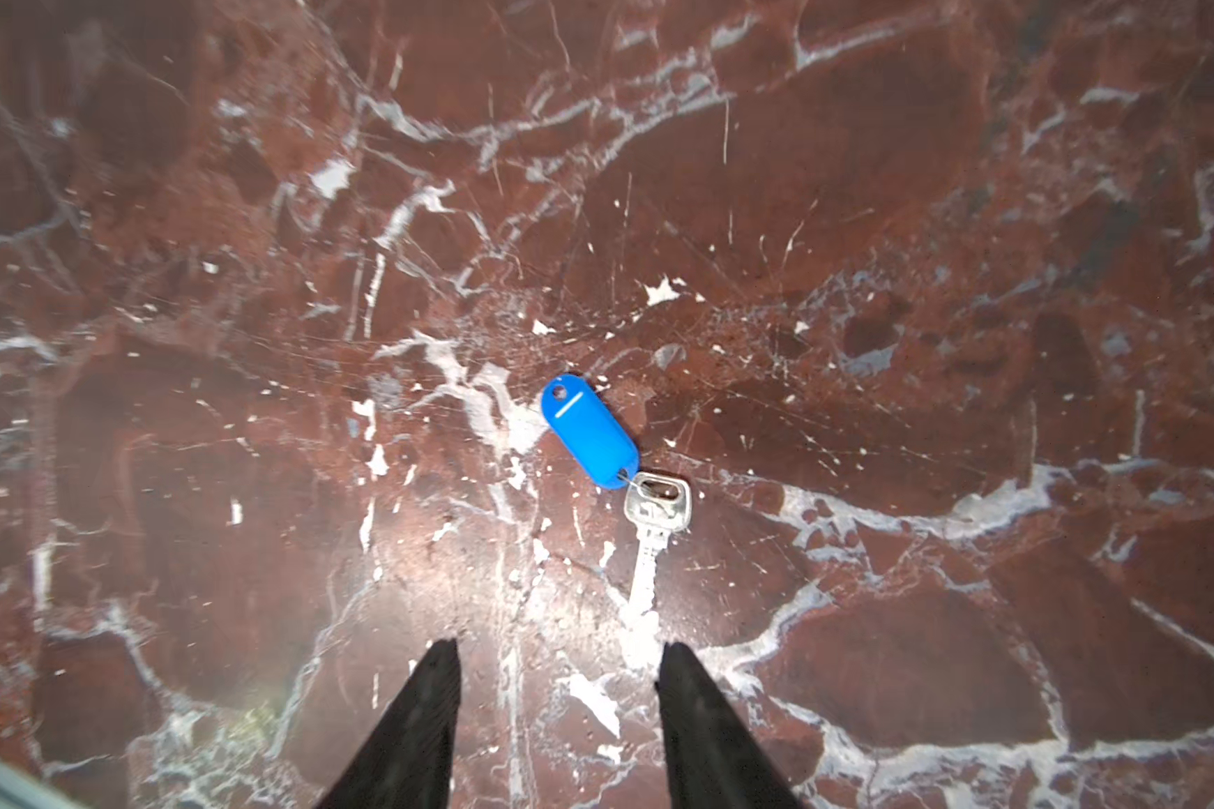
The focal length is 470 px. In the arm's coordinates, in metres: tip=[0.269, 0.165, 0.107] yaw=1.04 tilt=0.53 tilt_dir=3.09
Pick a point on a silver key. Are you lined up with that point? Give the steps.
Silver key: at (656, 493)
Spot straight below the gripper: (611, 525)
Offset right in the image: about 0.017 m
Offset up in the image: about 0.014 m
Image right, in the arm's axes = (cos(yaw), sin(yaw)) = (cos(1.04), sin(1.04)) = (0.506, 0.862)
Image up, in the arm's axes = (-sin(yaw), cos(yaw)) = (-0.862, 0.506)
Move = offset right * image right + offset up * image up = 0.017 * (0.506, 0.862) + 0.014 * (-0.862, 0.506) = (-0.003, 0.022) m
Goal = tip + move = (0.269, 0.165) + (-0.003, 0.022) = (0.266, 0.187) m
Distance to move = sqrt((-0.003)^2 + 0.022^2) = 0.022 m
Lined up (within 0.02 m)? 0.022 >= 0.02, so no
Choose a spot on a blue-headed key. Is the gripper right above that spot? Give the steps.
Blue-headed key: at (577, 415)
Spot straight below the gripper: (611, 525)
Offset right in the image: about -0.013 m
Offset up in the image: about 0.042 m
Image right, in the arm's axes = (cos(yaw), sin(yaw)) = (cos(1.04), sin(1.04)) = (0.506, 0.862)
Image up, in the arm's axes = (-sin(yaw), cos(yaw)) = (-0.862, 0.506)
Move = offset right * image right + offset up * image up = -0.013 * (0.506, 0.862) + 0.042 * (-0.862, 0.506) = (-0.043, 0.010) m
Goal = tip + move = (0.269, 0.165) + (-0.043, 0.010) = (0.226, 0.175) m
Distance to move = sqrt((-0.043)^2 + 0.010^2) = 0.044 m
Lined up (within 0.02 m)? 0.044 >= 0.02, so no
